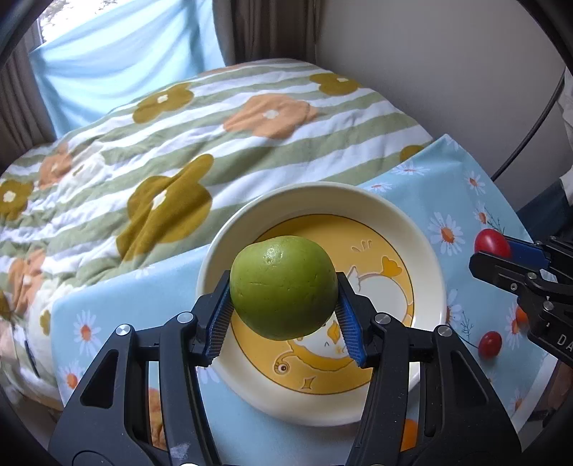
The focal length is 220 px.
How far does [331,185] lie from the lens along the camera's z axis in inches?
7.83

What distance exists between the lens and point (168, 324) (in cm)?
6.6

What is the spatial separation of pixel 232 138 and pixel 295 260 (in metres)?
0.536

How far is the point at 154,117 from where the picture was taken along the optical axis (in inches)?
24.91

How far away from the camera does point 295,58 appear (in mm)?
1096

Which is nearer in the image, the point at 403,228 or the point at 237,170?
the point at 403,228

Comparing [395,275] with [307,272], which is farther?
[395,275]

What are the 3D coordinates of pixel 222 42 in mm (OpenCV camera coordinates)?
(-345, -972, 890)

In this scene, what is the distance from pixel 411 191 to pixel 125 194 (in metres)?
0.623

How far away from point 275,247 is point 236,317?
10.1 centimetres

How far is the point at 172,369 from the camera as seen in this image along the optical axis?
0.047 metres

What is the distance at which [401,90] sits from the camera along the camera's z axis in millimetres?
742

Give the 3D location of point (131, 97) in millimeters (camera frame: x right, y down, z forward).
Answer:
(-880, -692, 889)

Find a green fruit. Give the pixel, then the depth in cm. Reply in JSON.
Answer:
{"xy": [284, 291], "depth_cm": 8.2}

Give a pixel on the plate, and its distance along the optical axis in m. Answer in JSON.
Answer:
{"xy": [426, 258], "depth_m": 0.165}

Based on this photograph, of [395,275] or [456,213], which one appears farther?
[456,213]

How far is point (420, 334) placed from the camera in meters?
0.065

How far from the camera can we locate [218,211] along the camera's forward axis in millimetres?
432

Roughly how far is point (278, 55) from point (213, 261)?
52.02 inches
